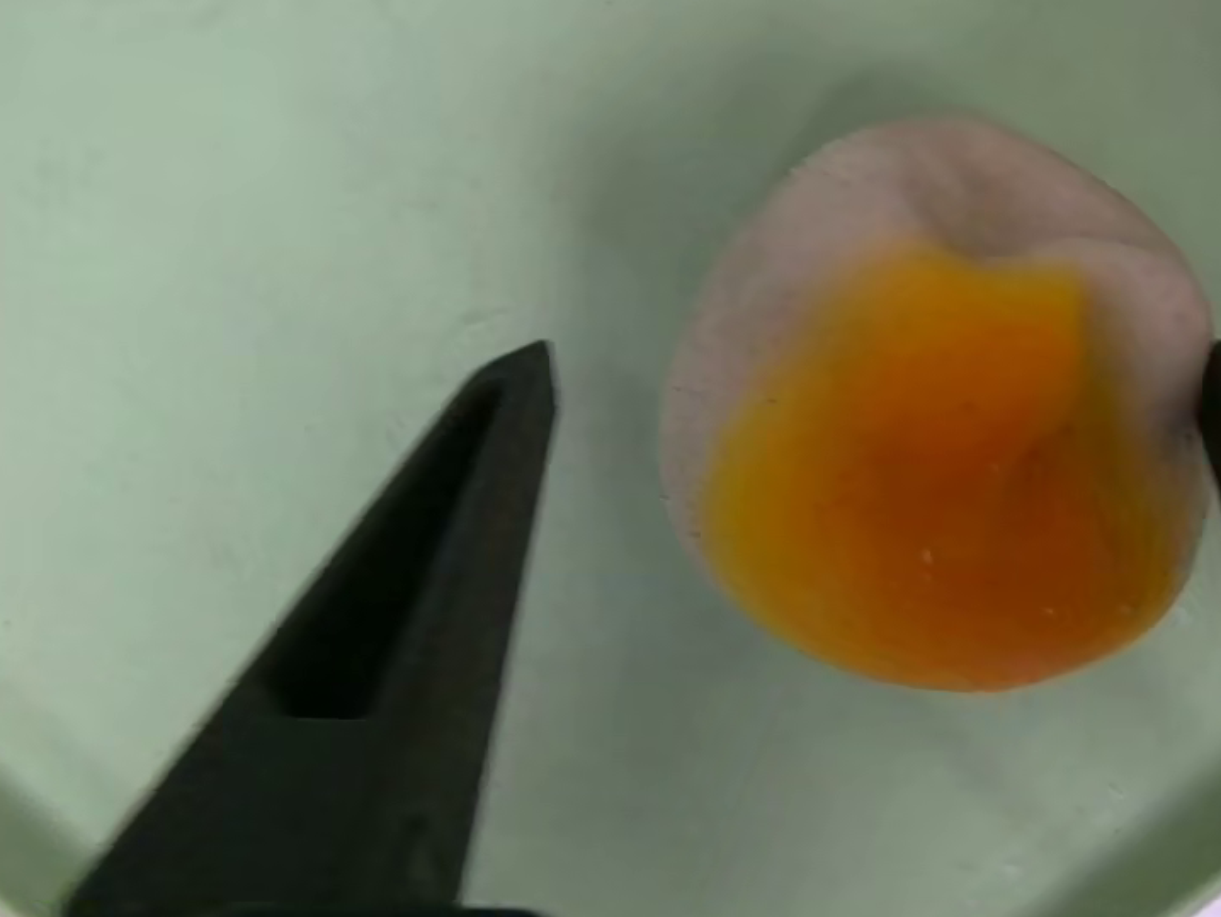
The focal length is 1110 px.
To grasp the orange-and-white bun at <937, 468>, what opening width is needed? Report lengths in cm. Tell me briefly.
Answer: Measured across, the orange-and-white bun at <937, 468> comes to 5.7 centimeters.
